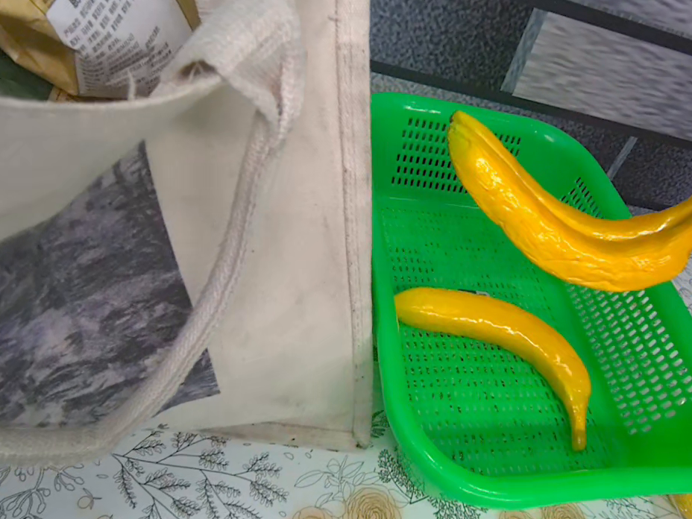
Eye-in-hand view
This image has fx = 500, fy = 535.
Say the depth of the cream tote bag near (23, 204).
13.5cm

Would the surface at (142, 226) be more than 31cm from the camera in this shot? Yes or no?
no

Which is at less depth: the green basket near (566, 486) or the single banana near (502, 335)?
the green basket

